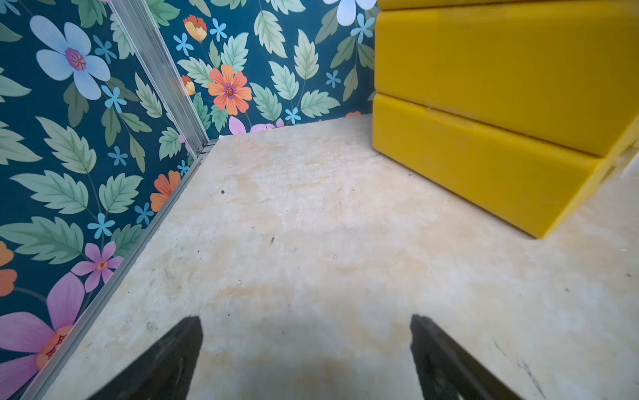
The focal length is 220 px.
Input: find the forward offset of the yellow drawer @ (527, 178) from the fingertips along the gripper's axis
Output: Approx. 10.5cm.
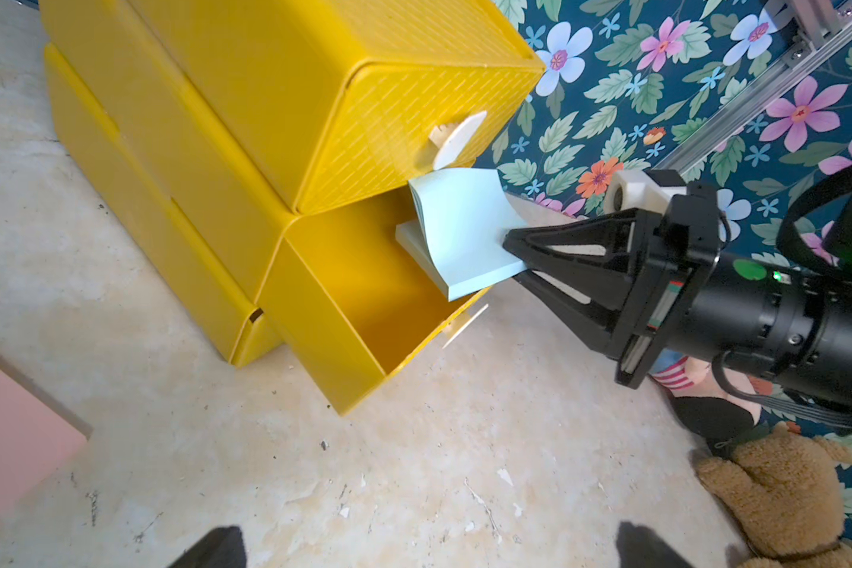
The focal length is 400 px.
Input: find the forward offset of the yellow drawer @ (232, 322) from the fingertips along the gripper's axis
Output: Approx. 15.4cm.
